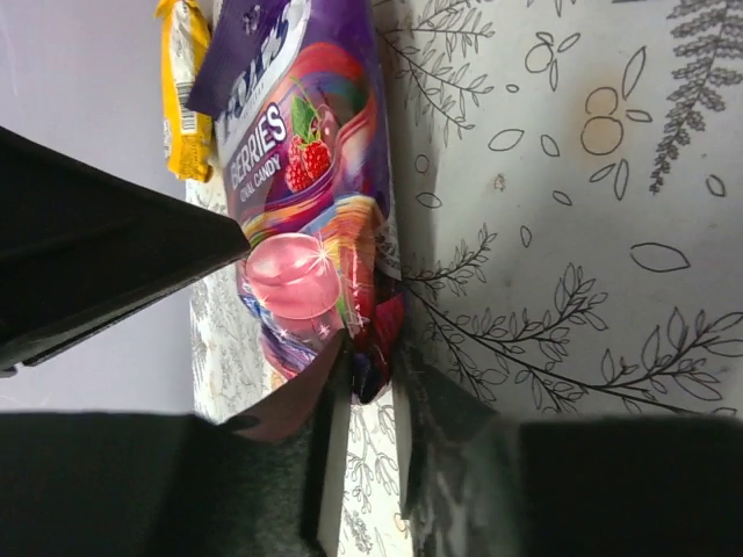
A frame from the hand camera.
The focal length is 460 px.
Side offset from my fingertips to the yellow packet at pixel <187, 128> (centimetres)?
12 to the left
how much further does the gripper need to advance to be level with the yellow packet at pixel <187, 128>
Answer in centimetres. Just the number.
18
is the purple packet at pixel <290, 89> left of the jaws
Yes
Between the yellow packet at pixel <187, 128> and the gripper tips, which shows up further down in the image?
The gripper tips
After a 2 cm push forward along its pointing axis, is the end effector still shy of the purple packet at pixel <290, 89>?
Yes
